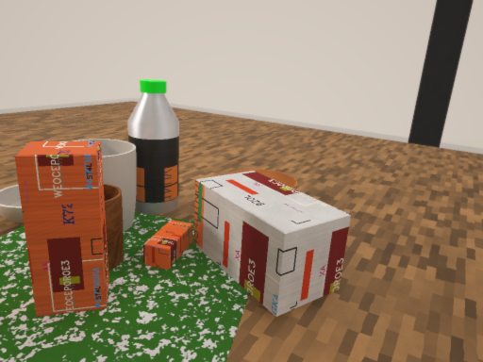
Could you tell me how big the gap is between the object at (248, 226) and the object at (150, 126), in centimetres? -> Roughly 9.0 centimetres.
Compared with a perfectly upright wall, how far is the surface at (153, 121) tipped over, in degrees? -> Roughly 28°.
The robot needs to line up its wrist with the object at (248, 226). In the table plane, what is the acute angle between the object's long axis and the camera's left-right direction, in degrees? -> Roughly 55°.
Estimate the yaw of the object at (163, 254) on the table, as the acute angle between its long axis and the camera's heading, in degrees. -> Roughly 14°.
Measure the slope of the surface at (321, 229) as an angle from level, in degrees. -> Roughly 90°.
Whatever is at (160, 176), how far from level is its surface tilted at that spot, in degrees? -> Roughly 90°.
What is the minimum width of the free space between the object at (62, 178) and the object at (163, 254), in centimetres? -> Roughly 3.5 centimetres.
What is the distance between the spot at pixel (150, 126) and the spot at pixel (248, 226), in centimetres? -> Roughly 18.9 centimetres.
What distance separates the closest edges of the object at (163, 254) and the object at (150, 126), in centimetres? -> Roughly 6.8 centimetres.
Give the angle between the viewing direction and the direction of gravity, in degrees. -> Roughly 72°.
